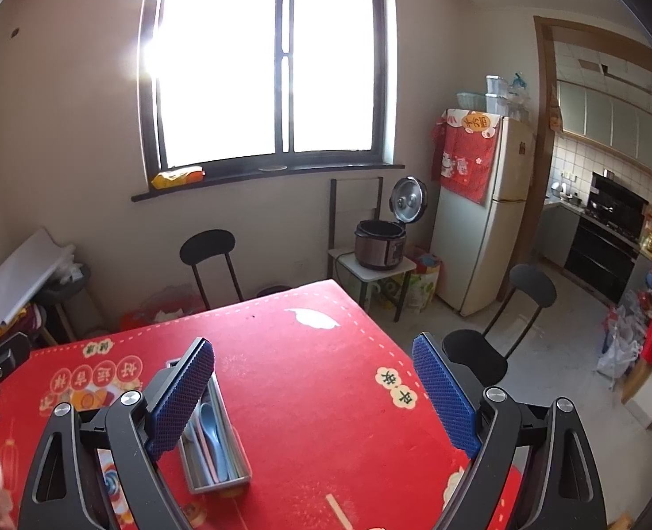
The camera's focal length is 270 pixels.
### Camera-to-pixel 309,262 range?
168.1 cm

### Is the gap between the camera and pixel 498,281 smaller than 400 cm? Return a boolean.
true

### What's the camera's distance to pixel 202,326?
61.9 cm

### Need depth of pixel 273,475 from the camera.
32.9 cm

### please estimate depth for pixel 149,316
113.7 cm

